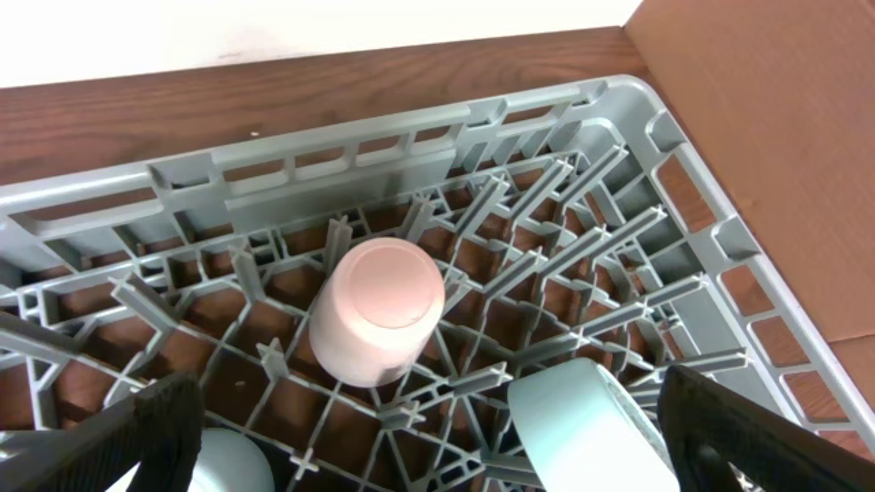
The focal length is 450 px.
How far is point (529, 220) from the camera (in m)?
0.368
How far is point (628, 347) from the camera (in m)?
0.337
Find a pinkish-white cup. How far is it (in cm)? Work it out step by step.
Pixel: (378, 309)
Opposite edges: (326, 282), (425, 341)
Apparent size = sqrt((425 - 326)^2 + (341 - 282)^2) = 115 px
Actual size: about 5.6 cm
Distance from the camera = focal length * actual size / apparent size = 450 * 5.6 / 115 = 21.9 cm
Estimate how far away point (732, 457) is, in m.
0.069
